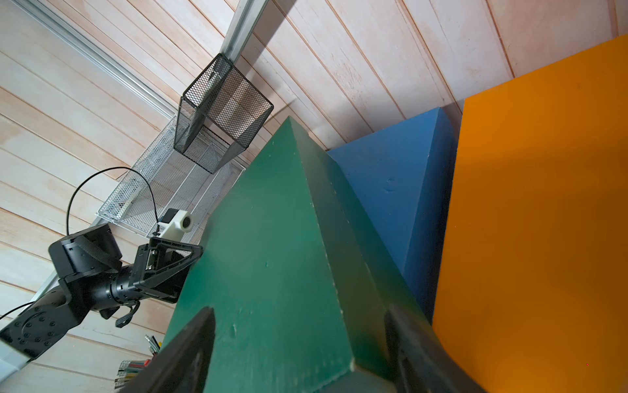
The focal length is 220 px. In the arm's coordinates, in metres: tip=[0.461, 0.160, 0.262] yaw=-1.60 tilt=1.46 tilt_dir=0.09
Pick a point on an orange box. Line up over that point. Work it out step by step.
Orange box: pixel (531, 313)
Spot straight below the gripper: (312, 323)
Gap right in the image: about 0.069 m
Gap up in the image: about 0.024 m
Image right, in the arm's axes = (cos(yaw), sin(yaw)) = (cos(-1.60), sin(-1.60)) = (-0.029, -1.000)
Image up, in the arm's axes = (-sin(yaw), cos(yaw)) = (1.000, -0.029)
Move = gap right * image right + gap up * image up = 0.069 * (-0.029, -1.000) + 0.024 * (1.000, -0.029) = (0.022, -0.070) m
New position = tip + move = (0.461, 0.160) + (0.022, -0.070) = (0.483, 0.090) m
Length of the move = sqrt(0.022^2 + (-0.070)^2) = 0.073 m
Lined up before moving (within 0.02 m)? 0.073 >= 0.02, so no
